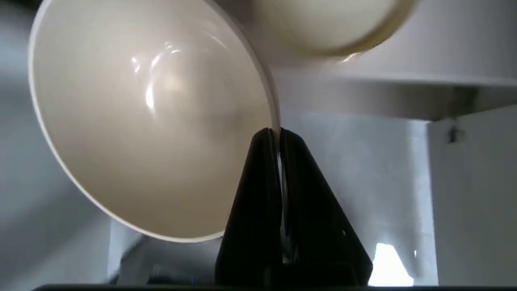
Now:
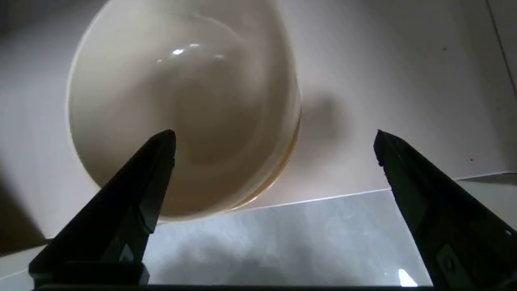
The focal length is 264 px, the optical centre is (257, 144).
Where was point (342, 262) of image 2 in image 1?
[344, 191]
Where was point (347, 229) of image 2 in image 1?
[357, 165]
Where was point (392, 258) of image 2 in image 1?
[388, 197]
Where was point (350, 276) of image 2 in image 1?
[347, 203]
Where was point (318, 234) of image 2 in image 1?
[331, 163]
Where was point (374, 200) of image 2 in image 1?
[390, 146]
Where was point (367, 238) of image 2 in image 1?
[372, 176]
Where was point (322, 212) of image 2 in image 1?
[340, 145]
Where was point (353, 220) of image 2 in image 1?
[365, 158]
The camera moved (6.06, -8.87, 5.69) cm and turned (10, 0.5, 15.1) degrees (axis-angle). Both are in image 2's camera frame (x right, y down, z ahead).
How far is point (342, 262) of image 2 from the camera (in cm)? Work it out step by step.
Match in image 1: (344, 191)
Lens distortion: small
Corrected for the turn = (344, 191) rotated by (-10, -0.5, -15.1) degrees = (361, 214)
Parallax in y = 214 - 262 = -48 px
Pixels from centre = 214 - 144 = 70 px
Depth = (focal length * move down - pixels from centre * move ahead) / parallax = (264 * (-8.87) - 70 * 5.69) / (-48) = (-2341.68 - 398.3) / (-48) = -2739.98 / (-48) = 57.1 cm
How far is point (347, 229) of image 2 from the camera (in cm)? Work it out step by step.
Match in image 1: (357, 165)
Lens distortion: small
Corrected for the turn = (357, 165) rotated by (-10, -0.5, -15.1) degrees = (365, 184)
Parallax in y = 184 - 229 = -45 px
Pixels from centre = 184 - 144 = 40 px
Depth = (focal length * move down - pixels from centre * move ahead) / parallax = (264 * (-8.87) - 40 * 5.69) / (-45) = (-2341.68 - 227.6) / (-45) = -2569.28 / (-45) = 57.1 cm
